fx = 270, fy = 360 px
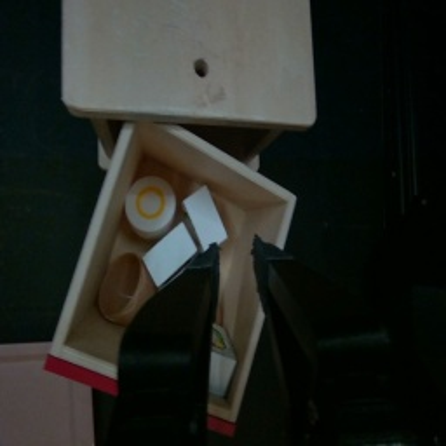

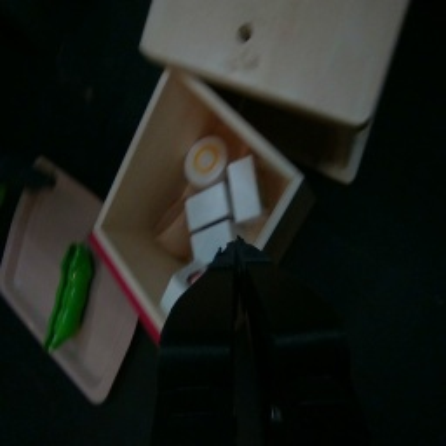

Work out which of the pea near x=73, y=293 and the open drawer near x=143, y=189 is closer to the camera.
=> The open drawer
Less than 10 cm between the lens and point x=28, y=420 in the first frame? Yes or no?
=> No
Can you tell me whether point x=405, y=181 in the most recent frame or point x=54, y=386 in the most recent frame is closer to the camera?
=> Point x=405, y=181 in the most recent frame
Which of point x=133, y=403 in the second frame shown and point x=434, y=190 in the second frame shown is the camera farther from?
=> Point x=133, y=403 in the second frame shown
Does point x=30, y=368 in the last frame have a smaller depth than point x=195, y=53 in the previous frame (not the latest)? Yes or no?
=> No
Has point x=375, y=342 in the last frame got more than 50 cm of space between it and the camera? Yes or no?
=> No
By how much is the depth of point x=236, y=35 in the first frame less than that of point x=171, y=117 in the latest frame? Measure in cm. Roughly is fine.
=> 5 cm
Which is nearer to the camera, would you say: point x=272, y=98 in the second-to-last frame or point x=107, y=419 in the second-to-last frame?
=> Point x=272, y=98 in the second-to-last frame
